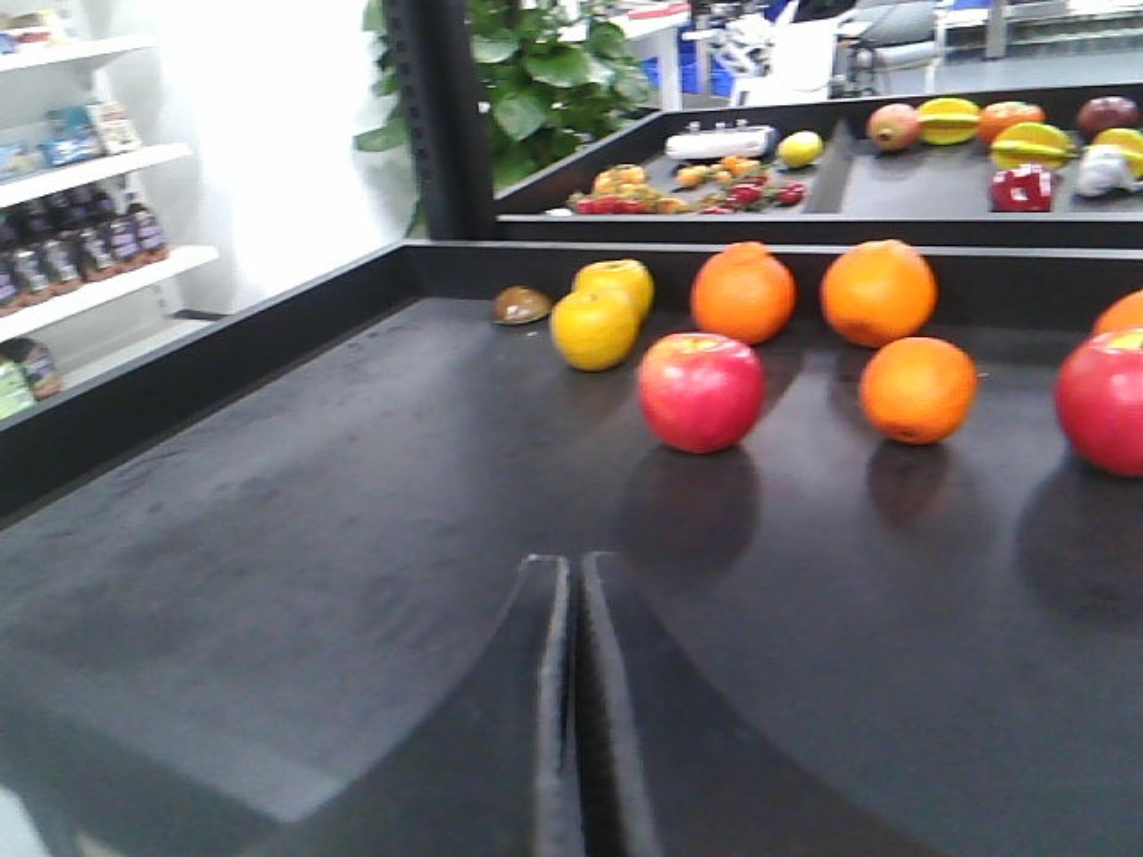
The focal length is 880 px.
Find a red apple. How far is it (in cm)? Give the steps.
Location: (700, 379)
Edge pixels: (640, 392), (763, 392)
Apparent size = 763 - 640 = 123 px
True size ~ 9.1 cm
Depth = focal length * true size / apparent size = 880 * 9.1 / 123 = 65.1 cm
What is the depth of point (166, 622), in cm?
59.3
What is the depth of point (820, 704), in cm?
41.8
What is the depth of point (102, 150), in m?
2.606
